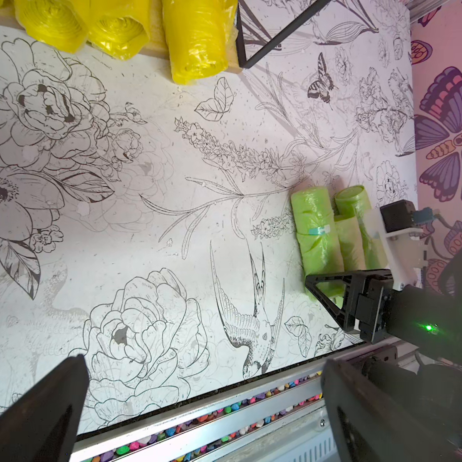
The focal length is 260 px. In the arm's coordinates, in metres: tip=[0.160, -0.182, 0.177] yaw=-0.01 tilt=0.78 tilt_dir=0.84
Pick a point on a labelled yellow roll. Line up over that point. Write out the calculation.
Labelled yellow roll: at (120, 18)
Going straight down, the gripper lands at: (105, 301)
Error right in the image ≈ -0.005 m (measured in the arm's xy plane; from this camera angle, the point appears right of the landing spot)
Error up in the image ≈ 0.224 m
Image right, in the arm's axes = (cos(yaw), sin(yaw)) = (cos(-0.01), sin(-0.01)) = (1.000, -0.010)
Image up, in the arm's axes = (-sin(yaw), cos(yaw)) = (0.010, 1.000)
Move = error right * image right + error up * image up = -0.005 * (1.000, -0.010) + 0.224 * (0.010, 1.000) = (-0.003, 0.224) m
Goal = tip + move = (0.160, -0.182) + (-0.003, 0.224) = (0.157, 0.042) m
Distance to move = sqrt((-0.003)^2 + 0.224^2) = 0.224 m
Lined up before the move (within 0.02 m)? 0.224 >= 0.02, so no
